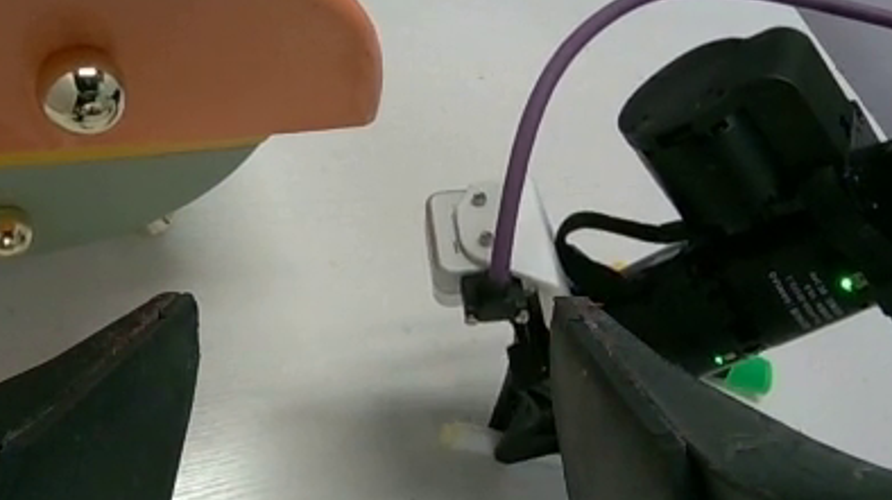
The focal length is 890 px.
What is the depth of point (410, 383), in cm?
47.1
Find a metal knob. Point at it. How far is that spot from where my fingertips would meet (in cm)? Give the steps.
Where the fingertips would meet: pixel (369, 315), depth: about 14.9 cm
Metal knob: pixel (84, 98), depth: about 22.6 cm
Ahead = object depth - fingertip depth = 22.6 - 14.9 = 7.7 cm
Right of the fingertips: about -7.5 cm
Down from the fingertips: about -4.6 cm
Total distance = sqrt(ahead^2 + right^2 + down^2) = sqrt(7.7^2 + (-7.5)^2 + (-4.6)^2) = 11.7 cm
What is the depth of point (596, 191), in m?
0.617
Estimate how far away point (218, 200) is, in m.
0.485
